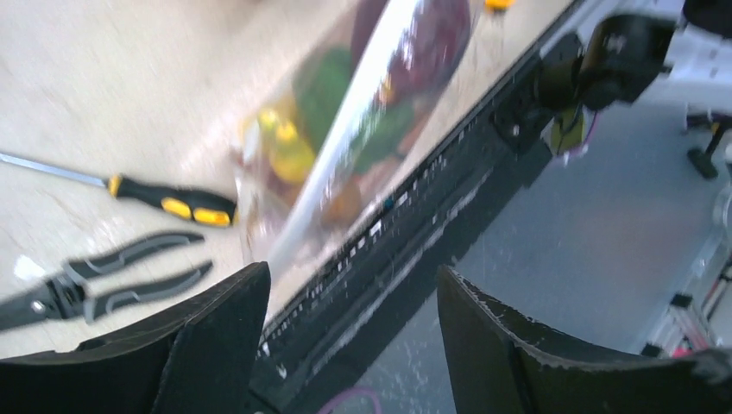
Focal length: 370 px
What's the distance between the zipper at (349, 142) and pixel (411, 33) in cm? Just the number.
6.3
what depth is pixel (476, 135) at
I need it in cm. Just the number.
46.5
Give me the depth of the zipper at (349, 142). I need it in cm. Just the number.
20.0
